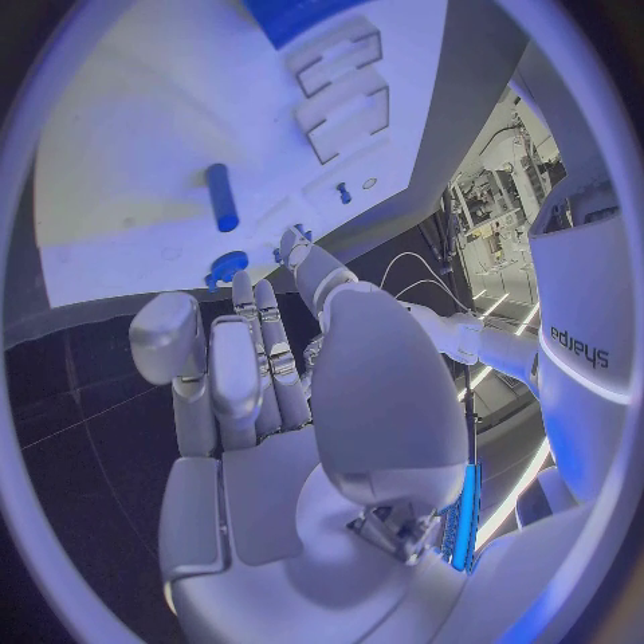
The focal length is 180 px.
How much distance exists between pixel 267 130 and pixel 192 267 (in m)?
0.182

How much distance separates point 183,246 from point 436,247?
2.704 ft

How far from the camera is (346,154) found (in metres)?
0.153

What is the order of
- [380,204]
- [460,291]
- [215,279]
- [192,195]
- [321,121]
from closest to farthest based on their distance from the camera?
[321,121]
[192,195]
[215,279]
[380,204]
[460,291]

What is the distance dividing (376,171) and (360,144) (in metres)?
0.066

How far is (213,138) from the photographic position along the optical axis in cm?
8.7

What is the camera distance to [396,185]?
26.0 cm

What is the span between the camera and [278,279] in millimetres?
490

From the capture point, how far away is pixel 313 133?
0.101 meters

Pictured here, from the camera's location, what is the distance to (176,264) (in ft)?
0.608

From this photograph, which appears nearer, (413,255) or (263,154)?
(263,154)

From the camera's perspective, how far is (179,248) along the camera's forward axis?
164 millimetres

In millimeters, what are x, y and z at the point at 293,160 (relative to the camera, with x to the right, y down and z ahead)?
(-20, -118, 140)

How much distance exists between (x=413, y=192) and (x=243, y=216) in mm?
340

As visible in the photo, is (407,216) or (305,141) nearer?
(305,141)

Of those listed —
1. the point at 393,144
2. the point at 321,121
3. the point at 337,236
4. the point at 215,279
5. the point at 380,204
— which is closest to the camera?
the point at 321,121

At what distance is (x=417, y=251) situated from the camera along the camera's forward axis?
660 millimetres

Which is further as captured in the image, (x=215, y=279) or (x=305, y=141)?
(x=215, y=279)

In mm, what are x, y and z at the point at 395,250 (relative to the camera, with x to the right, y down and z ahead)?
(328, -234, 680)

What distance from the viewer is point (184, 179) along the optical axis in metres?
0.100

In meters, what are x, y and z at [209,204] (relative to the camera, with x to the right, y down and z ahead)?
(-0.098, -0.087, 0.139)

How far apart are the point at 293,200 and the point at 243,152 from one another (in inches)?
3.55

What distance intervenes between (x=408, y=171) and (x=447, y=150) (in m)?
0.078
